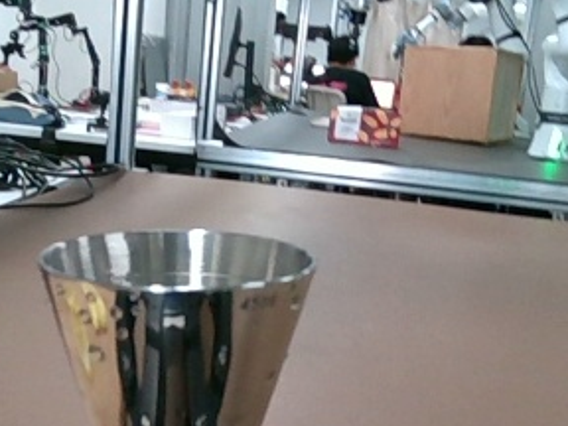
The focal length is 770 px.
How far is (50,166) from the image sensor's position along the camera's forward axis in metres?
1.239

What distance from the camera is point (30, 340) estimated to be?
51.0cm

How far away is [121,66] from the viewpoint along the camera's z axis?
1310mm

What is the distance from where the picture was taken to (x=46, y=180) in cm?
116.6

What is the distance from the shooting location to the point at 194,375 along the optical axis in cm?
10.9

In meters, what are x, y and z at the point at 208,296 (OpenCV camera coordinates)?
(-0.011, 0.012, 0.107)

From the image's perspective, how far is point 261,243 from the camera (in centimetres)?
15.5

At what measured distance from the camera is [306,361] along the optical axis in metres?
0.533

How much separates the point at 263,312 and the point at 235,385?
0.012 meters

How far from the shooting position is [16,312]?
1.843ft

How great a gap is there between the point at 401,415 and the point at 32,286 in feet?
1.094

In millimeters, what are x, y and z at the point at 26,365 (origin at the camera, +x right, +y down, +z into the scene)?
(-163, 97, 468)

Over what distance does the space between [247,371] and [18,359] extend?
40.1cm

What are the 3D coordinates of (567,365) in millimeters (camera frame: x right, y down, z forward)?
(213, 116, 586)

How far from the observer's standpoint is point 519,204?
6.056 ft
